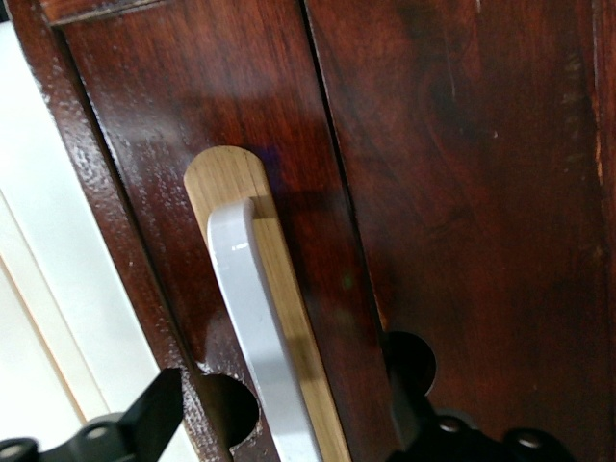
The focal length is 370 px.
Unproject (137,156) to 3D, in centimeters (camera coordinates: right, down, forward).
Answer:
(-6.4, -3.0, 13.7)

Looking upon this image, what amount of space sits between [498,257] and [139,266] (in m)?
0.146

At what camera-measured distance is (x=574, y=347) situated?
168 mm

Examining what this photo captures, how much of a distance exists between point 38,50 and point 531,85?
17.4cm

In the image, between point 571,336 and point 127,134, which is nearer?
point 127,134

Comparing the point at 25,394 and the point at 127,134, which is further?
the point at 25,394

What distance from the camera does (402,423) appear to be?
125 mm

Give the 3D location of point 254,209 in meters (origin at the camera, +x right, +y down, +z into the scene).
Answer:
(-0.021, -0.010, 0.140)

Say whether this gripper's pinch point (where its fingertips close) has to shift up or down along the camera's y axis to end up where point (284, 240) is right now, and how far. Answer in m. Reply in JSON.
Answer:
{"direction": "up", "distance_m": 0.051}

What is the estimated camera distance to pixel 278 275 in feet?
0.483

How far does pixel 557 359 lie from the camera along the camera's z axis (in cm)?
16.9

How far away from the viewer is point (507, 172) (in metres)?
0.146

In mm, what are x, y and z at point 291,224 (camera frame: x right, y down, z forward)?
(-8, -5, 146)

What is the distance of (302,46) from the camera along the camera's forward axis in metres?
0.130

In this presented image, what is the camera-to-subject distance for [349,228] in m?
0.148

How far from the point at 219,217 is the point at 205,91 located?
1.83 inches

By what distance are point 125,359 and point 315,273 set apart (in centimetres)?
8.9

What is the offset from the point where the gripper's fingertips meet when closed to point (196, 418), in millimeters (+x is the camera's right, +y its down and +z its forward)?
(-39, 29, 4)

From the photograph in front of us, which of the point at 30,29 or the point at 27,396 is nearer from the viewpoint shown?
the point at 30,29

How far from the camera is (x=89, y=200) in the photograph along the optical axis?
14.0cm

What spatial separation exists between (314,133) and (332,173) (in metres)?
0.016

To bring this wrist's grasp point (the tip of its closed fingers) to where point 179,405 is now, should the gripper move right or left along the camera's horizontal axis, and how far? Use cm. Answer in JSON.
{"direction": "left", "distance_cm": 3.9}

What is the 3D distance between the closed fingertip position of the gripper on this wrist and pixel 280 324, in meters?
0.045

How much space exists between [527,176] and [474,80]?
4.4cm

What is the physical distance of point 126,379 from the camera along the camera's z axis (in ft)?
0.529
